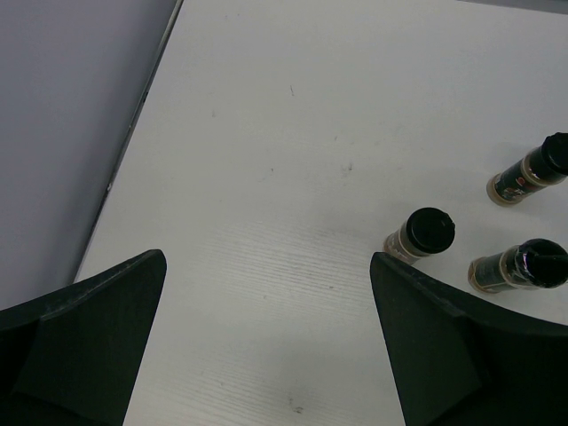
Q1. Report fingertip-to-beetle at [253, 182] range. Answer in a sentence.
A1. I can't tell, because I don't see any beetle.

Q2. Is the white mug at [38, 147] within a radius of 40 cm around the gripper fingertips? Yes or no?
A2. There isn't a white mug in this view.

